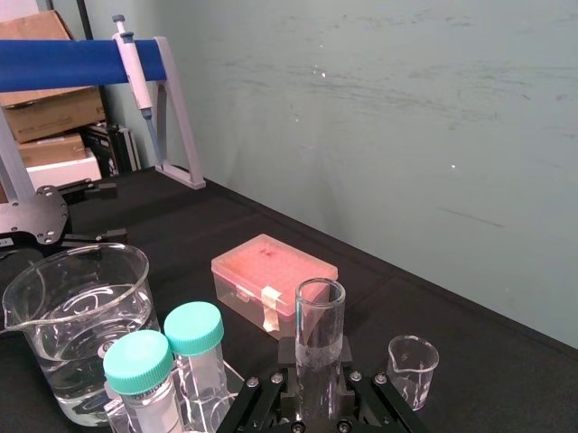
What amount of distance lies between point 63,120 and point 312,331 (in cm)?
188.5

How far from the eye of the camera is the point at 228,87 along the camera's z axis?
1.049 meters

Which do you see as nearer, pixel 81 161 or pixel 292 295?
pixel 292 295

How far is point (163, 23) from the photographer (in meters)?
1.180

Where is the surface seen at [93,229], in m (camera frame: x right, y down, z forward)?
(-0.322, 0.012, 0.572)

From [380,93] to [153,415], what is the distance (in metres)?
0.678

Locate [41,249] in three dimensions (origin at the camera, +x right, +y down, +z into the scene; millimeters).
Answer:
(-244, 27, 343)

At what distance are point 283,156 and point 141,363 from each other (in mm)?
837

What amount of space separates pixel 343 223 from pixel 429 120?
33.7 cm

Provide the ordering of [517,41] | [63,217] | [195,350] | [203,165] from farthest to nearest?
[203,165]
[517,41]
[63,217]
[195,350]

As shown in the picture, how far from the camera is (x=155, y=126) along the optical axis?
73.9 cm

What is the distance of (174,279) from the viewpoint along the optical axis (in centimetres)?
45.4

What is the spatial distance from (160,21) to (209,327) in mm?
1289

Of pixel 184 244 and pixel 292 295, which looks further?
pixel 184 244

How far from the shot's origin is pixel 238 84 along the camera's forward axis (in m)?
1.011

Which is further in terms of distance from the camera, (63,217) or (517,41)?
(517,41)

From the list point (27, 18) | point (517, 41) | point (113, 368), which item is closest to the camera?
point (113, 368)

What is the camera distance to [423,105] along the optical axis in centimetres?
65.4

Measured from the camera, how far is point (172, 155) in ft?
4.822

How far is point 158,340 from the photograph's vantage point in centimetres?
19.9

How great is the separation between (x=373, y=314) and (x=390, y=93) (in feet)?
1.555

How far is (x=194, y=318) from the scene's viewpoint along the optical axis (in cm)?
21.5

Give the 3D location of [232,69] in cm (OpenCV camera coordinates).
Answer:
(-17.1, -43.5, 100.9)
